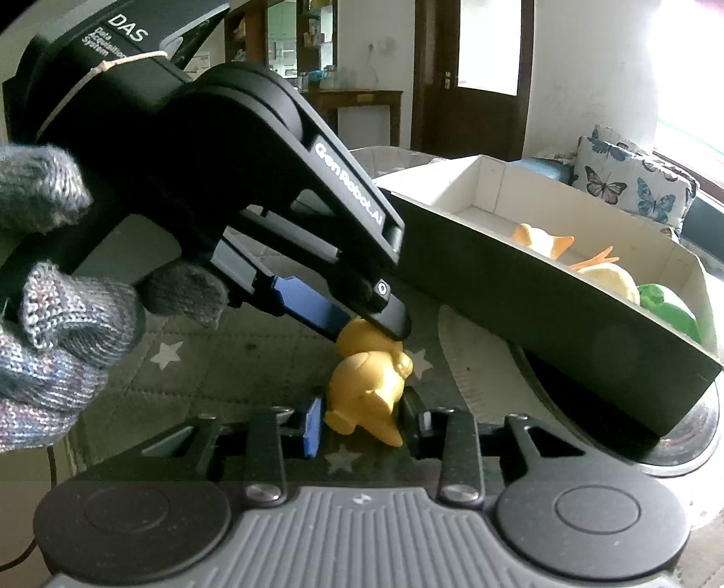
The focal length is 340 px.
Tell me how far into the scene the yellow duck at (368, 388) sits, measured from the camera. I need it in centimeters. ~13.4 cm
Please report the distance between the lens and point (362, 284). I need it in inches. ~5.9 in
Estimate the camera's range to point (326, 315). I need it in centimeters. ~19.5 cm
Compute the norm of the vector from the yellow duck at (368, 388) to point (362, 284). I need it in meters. ~0.045 m
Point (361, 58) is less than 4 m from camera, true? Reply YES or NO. YES
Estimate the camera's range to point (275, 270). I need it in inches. ~11.9 in
